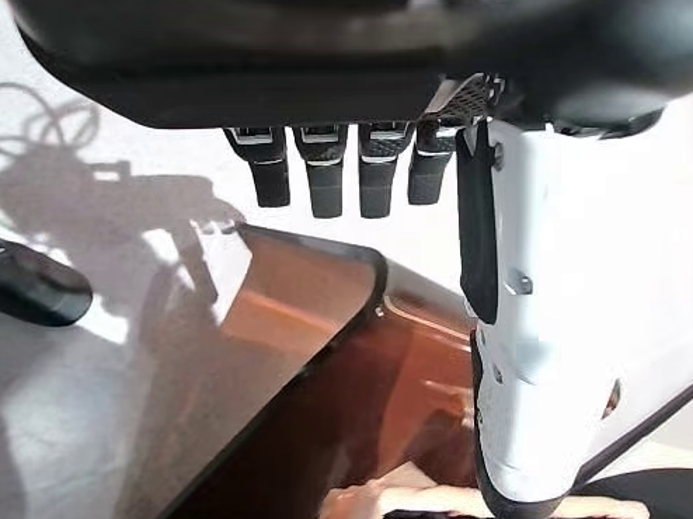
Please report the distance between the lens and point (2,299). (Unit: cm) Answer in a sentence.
The range from the camera to point (2,299) is 41.2 cm.
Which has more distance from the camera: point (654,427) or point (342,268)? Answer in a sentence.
Between point (342,268) and point (654,427), the greater distance from the camera belongs to point (654,427).
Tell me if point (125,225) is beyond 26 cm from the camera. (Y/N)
Y
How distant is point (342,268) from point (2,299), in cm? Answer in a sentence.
The straight-line distance between point (2,299) and point (342,268) is 33.1 cm.
